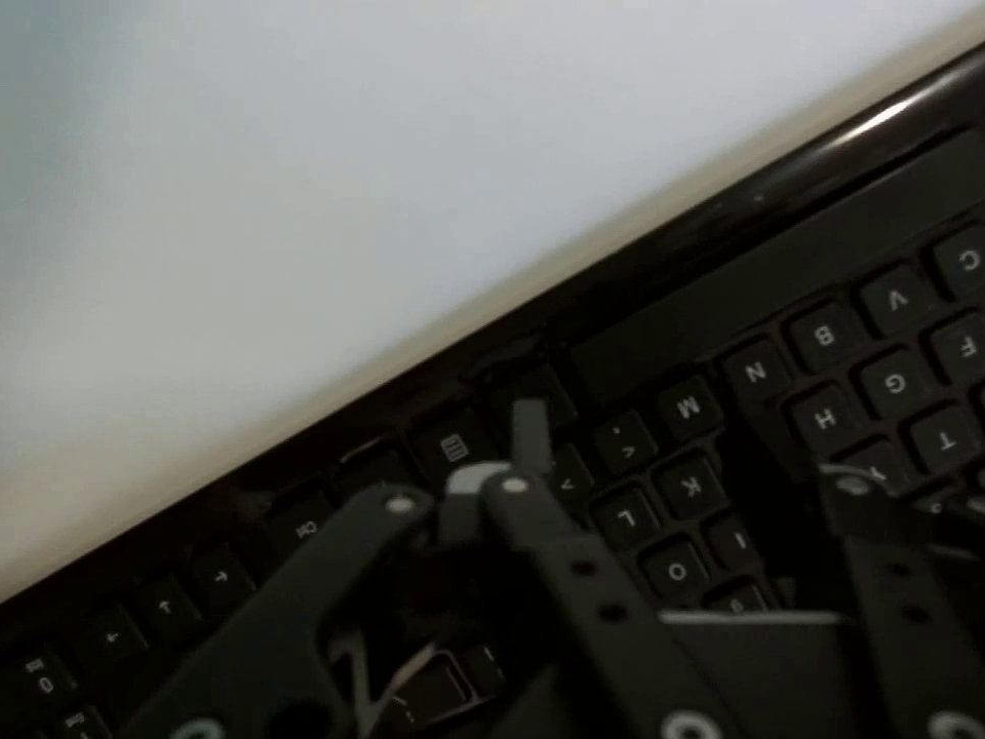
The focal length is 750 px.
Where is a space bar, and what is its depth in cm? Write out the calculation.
Position in the image: (953, 176)
Edges: (772, 239), (803, 296)
Span in pixels = sqrt((803 - 772)^2 + (296 - 239)^2) = 65 px
Real span: about 1.6 cm
Depth = focal length * real span / span in pixels = 750 * 1.6 / 65 = 18.5 cm
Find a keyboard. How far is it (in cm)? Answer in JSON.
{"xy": [875, 319], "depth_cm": 18.4}
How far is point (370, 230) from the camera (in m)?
0.199
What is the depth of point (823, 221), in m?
0.182
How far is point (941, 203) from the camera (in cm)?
18.0
